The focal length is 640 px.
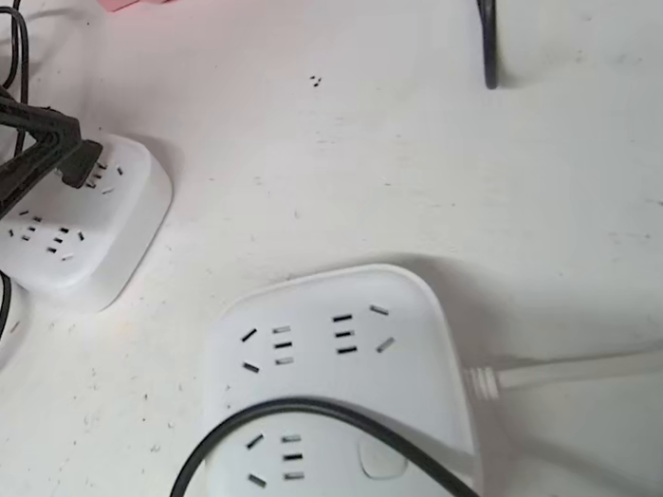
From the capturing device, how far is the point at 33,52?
478mm

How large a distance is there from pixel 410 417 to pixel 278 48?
235 mm

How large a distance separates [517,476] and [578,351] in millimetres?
49

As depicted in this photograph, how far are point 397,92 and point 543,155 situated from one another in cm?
7.7

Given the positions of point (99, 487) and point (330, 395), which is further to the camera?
point (99, 487)

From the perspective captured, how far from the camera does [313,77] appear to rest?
376mm

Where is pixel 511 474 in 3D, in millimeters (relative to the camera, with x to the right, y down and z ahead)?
(58, 74, 259)

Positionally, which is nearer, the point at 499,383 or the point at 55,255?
the point at 499,383

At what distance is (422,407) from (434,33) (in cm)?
20.1

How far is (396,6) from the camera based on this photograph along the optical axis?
1.262ft

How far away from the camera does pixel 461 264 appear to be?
302mm

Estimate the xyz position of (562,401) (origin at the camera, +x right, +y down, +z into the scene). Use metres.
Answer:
(0.077, 0.050, 0.267)

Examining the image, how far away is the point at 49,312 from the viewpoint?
13.60 inches

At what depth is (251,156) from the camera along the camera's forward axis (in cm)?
36.1

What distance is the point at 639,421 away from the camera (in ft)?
0.851

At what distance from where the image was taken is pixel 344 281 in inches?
10.89

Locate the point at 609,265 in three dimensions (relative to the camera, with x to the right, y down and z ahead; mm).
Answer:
(99, 5, 288)

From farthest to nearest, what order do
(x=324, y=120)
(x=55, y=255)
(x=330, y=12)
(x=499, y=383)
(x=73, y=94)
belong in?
(x=73, y=94) > (x=330, y=12) > (x=324, y=120) > (x=55, y=255) > (x=499, y=383)

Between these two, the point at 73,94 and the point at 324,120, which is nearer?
the point at 324,120

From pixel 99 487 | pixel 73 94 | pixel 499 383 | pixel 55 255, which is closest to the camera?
pixel 499 383

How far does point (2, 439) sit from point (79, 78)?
25.2 centimetres

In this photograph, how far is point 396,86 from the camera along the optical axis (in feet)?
1.173

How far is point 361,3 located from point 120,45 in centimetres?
17.7
